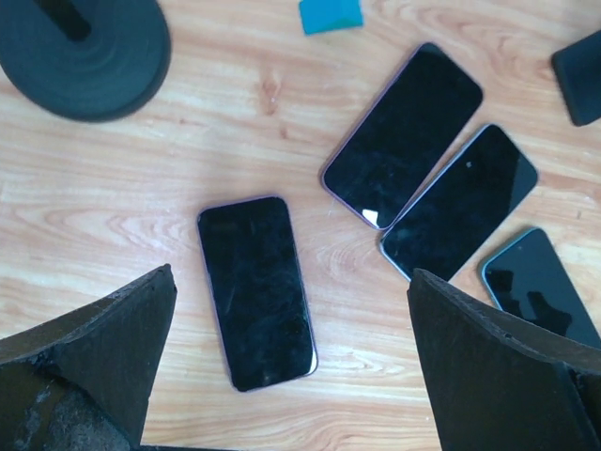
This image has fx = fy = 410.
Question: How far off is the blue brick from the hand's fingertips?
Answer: 24.5 centimeters.

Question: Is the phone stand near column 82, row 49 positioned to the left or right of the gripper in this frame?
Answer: Left.

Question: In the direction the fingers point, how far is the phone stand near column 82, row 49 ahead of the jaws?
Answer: 18.1 centimeters.

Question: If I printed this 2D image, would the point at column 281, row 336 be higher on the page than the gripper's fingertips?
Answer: No.

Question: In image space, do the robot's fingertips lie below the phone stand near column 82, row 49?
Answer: Yes.

